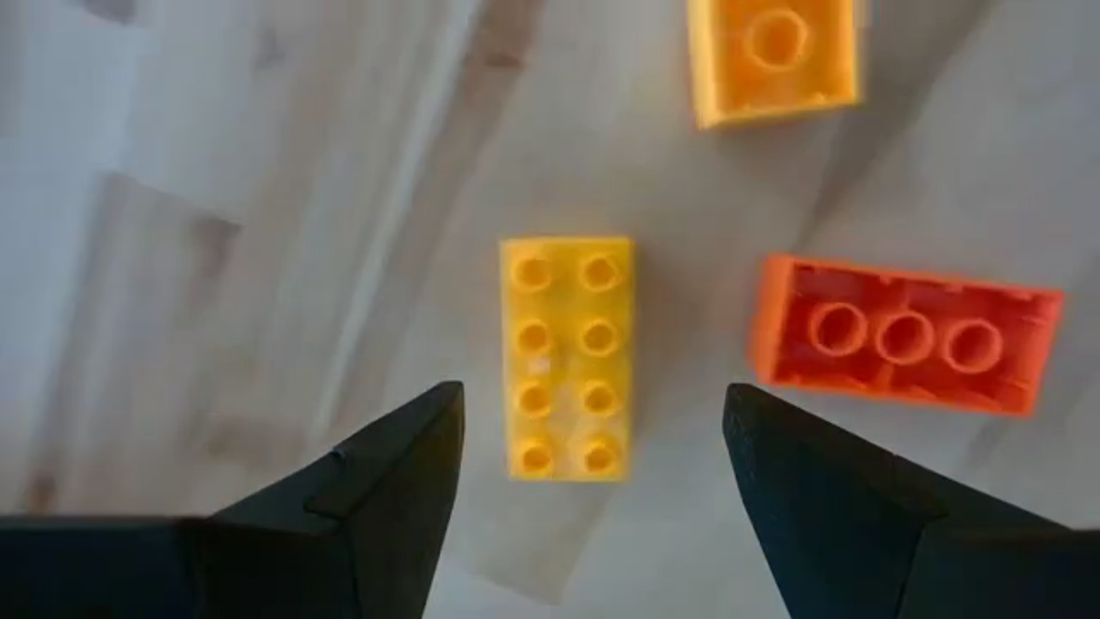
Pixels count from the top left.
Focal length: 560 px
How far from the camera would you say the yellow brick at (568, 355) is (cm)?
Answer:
Maybe 14.1 cm.
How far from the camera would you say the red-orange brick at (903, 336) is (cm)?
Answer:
Maybe 13.6 cm.
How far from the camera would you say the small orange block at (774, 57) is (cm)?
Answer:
Maybe 12.6 cm.
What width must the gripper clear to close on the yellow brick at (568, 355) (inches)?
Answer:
Just about 1.3 in.
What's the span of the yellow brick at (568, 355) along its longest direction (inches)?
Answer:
Looks like 2.5 in.
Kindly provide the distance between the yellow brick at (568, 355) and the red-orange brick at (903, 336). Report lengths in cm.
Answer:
Roughly 8.3 cm.
